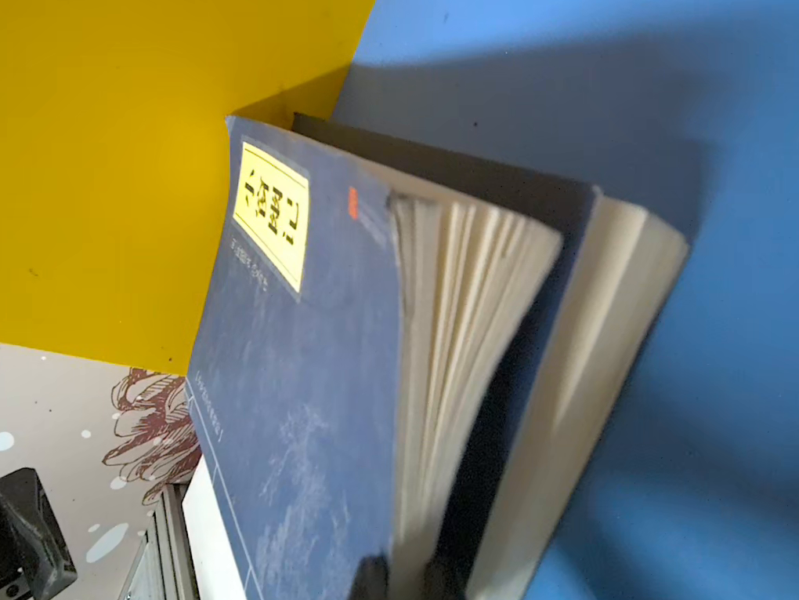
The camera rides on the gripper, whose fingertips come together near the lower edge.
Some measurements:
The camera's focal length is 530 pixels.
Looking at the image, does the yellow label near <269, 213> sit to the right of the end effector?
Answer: nope
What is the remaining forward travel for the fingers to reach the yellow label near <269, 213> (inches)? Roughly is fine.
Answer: Approx. 4 in.
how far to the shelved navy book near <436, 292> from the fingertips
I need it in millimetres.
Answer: About 51 mm.
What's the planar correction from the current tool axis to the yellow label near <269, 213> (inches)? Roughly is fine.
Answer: Left 2 in and up 1 in.
